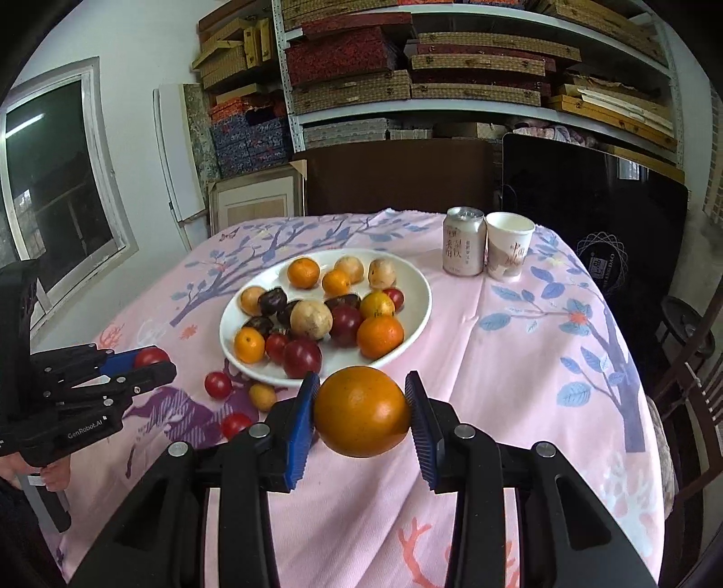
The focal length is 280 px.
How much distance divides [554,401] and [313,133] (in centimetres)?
136.1

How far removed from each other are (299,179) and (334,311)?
1.089 metres

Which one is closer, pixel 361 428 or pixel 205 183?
pixel 361 428

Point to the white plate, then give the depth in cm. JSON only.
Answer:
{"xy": [418, 290], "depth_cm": 33.4}

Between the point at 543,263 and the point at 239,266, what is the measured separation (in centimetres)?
55.0

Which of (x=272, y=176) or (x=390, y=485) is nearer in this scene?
(x=390, y=485)

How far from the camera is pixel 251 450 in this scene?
65mm

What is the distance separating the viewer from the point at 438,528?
0.144 m

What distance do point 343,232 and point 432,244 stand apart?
18.3 cm

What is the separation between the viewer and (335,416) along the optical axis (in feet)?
0.311

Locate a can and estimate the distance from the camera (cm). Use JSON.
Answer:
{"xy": [463, 242], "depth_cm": 36.0}

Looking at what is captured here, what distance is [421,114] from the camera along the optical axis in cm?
102.7

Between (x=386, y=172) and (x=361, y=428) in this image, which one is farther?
(x=386, y=172)

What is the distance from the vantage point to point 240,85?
1.145 meters

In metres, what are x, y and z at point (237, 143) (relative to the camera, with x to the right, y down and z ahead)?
(-0.720, -0.943, 1.274)

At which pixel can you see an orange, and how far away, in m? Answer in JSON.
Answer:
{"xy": [362, 410], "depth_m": 0.094}

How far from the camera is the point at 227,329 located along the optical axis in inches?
12.14

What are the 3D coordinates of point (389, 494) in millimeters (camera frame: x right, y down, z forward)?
(19, 137, 172)

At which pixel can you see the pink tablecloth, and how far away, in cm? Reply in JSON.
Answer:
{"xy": [520, 344], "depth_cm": 26.4}

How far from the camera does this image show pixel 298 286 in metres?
0.391

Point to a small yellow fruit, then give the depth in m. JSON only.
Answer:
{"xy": [262, 396], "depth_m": 0.238}

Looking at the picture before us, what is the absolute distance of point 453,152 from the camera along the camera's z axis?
0.948 metres
